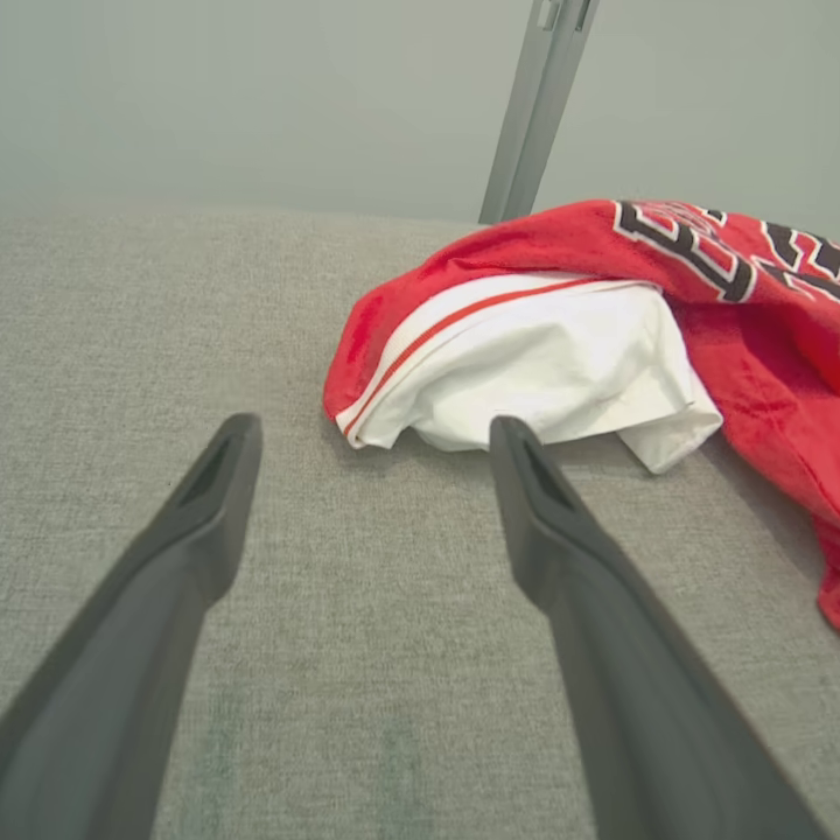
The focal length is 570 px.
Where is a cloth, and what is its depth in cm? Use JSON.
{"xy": [546, 348], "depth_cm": 20.6}
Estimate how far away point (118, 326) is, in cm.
26.1
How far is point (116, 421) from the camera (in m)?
0.218
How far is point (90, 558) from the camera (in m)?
0.177
